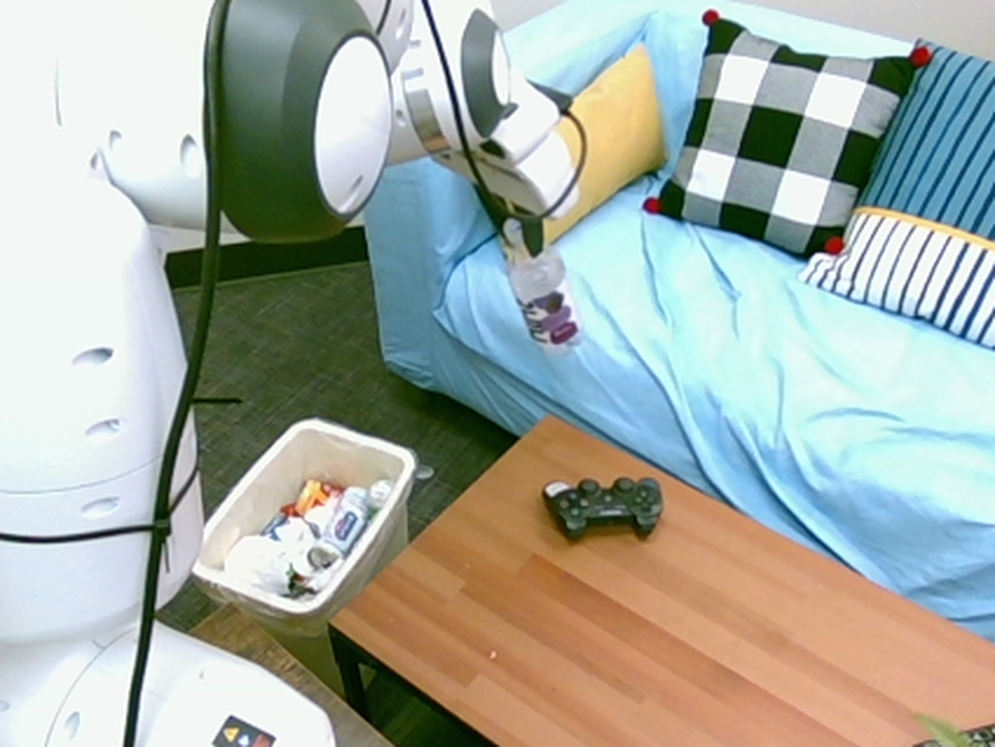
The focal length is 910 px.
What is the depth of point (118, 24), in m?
0.34
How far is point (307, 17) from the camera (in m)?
0.34
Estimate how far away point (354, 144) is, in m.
0.36
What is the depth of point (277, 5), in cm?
34.2
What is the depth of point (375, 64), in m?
0.37
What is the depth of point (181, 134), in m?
0.35
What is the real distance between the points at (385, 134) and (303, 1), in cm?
5.8
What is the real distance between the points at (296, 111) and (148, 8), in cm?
7.0
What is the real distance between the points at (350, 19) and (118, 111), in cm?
9.7
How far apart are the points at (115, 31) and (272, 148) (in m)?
0.07
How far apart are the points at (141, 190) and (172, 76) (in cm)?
5.1
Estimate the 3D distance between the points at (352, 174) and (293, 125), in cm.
3.5
